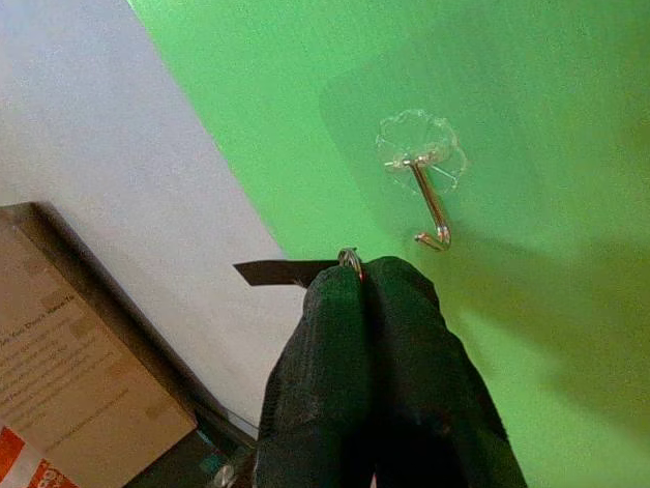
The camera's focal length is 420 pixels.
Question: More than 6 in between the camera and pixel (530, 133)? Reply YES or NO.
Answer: NO.

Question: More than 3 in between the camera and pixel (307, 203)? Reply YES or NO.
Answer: YES.

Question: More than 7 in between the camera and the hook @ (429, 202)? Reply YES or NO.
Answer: NO.

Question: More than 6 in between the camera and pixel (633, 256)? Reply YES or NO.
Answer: NO.

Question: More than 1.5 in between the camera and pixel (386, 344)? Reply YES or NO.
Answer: YES.

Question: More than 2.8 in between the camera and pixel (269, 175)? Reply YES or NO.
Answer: YES.

